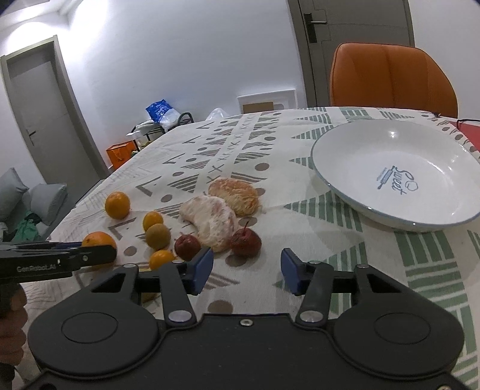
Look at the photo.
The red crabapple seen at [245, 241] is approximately 2.6 cm in width.
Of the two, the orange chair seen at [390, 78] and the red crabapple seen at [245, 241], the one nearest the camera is the red crabapple.
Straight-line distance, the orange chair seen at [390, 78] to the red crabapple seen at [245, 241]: 75.6 cm.
